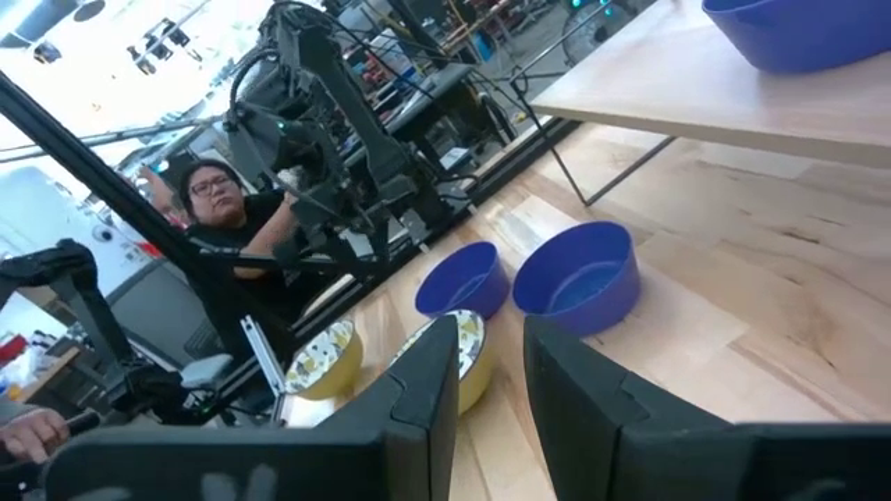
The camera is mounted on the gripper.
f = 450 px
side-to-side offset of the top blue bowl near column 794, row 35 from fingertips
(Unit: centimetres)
I'd say 14.0 cm to the right.
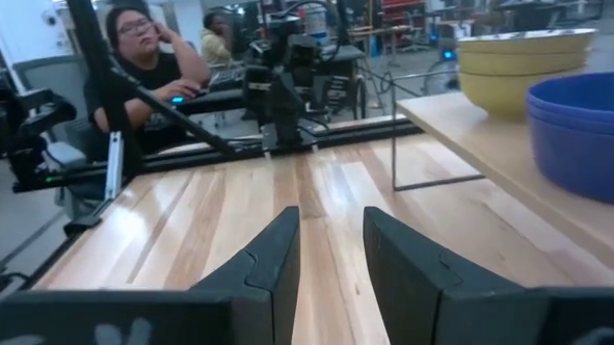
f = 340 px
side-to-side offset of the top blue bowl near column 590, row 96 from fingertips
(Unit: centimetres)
I'd say 20.7 cm to the right.
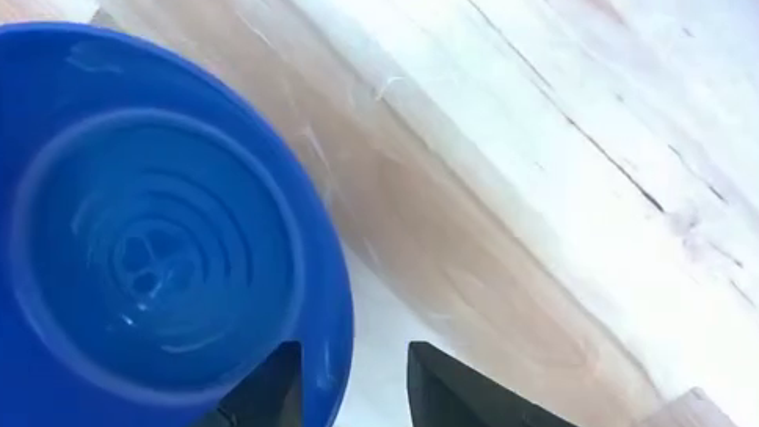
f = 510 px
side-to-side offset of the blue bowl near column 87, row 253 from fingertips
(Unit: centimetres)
I'd say 7.6 cm to the left.
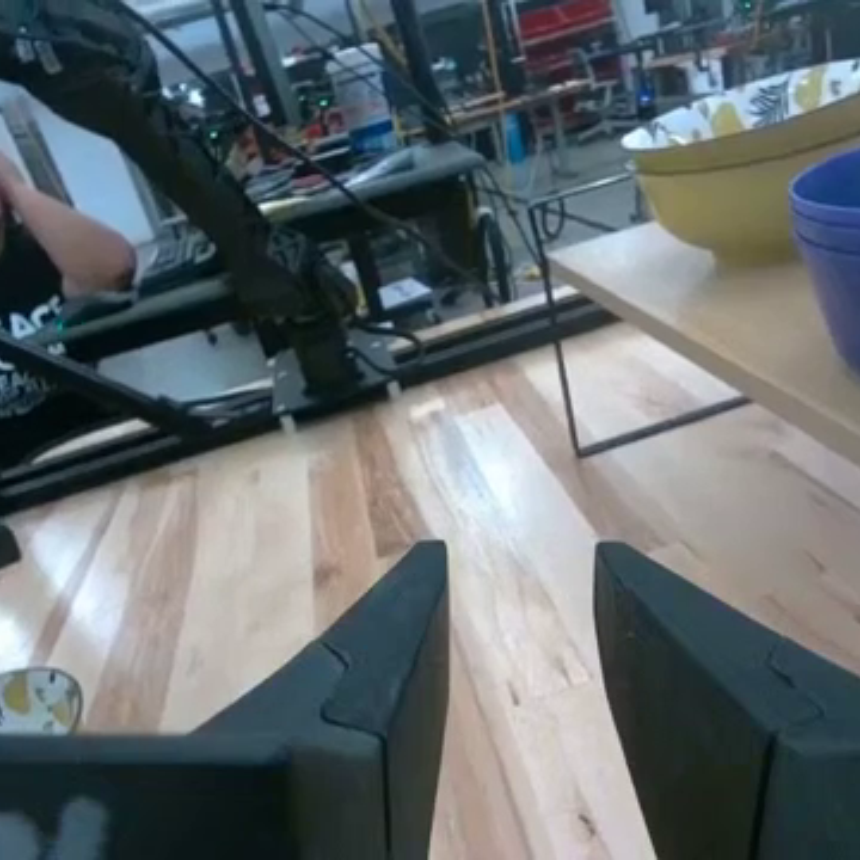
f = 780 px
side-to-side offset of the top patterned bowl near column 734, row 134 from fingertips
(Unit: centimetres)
I'd say 10.6 cm to the right.
